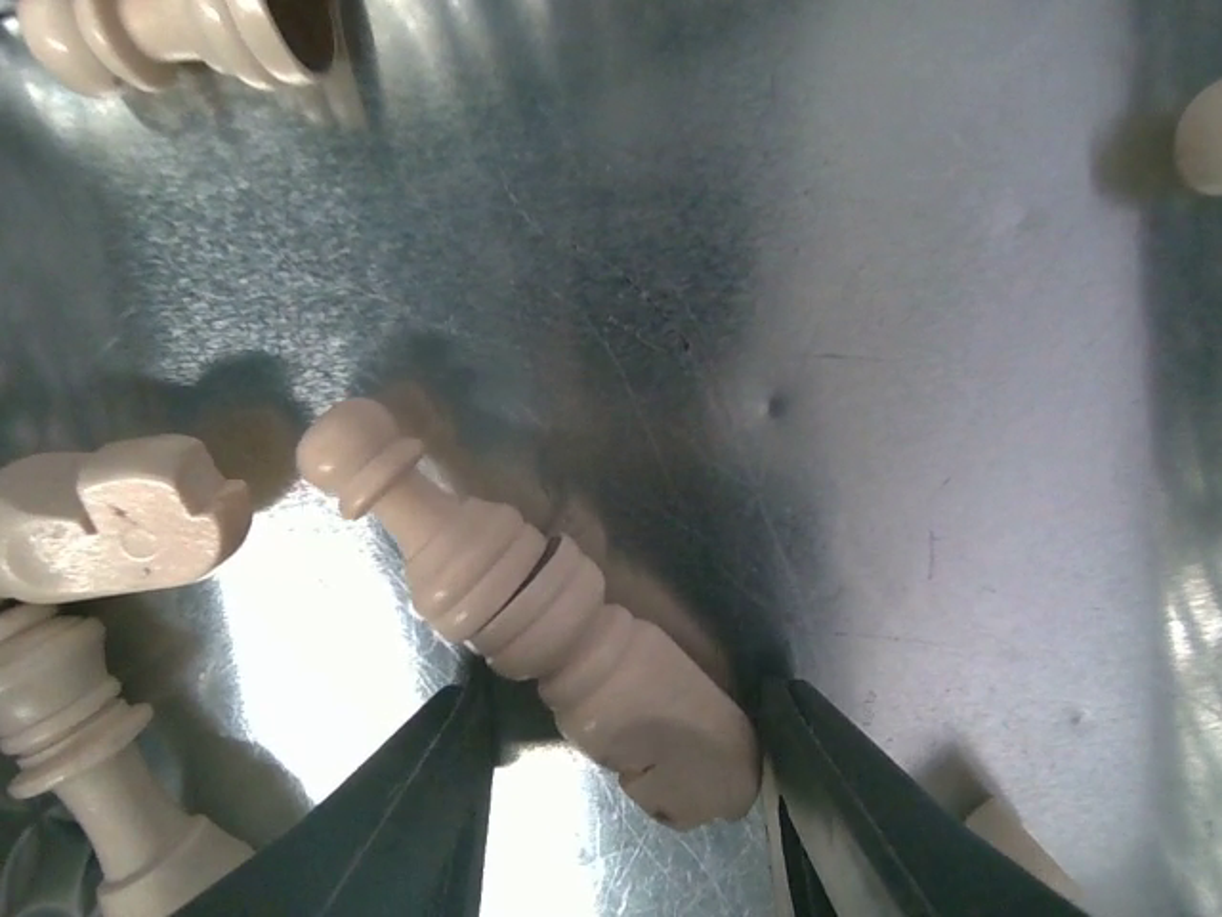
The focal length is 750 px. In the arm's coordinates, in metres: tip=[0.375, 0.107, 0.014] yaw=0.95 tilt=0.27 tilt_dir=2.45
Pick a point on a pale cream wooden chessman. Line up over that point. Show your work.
Pale cream wooden chessman: at (503, 591)
Going straight down, the gripper lands at: (625, 720)
Offset right in the picture ≈ -0.013 m
Offset up in the picture ≈ 0.023 m
Picture right, in the arm's axes = (cos(yaw), sin(yaw)) = (cos(0.95), sin(0.95)) = (0.582, 0.813)
Picture up, in the arm's axes = (-sin(yaw), cos(yaw)) = (-0.813, 0.582)
Move = offset right * picture right + offset up * picture up = -0.013 * (0.582, 0.813) + 0.023 * (-0.813, 0.582) = (-0.026, 0.003) m
Goal = tip + move = (0.375, 0.107) + (-0.026, 0.003) = (0.349, 0.110) m
Distance to move = sqrt((-0.026)^2 + 0.003^2) = 0.026 m
Lined up before moving (within 0.02 m)? 0.026 >= 0.02, so no
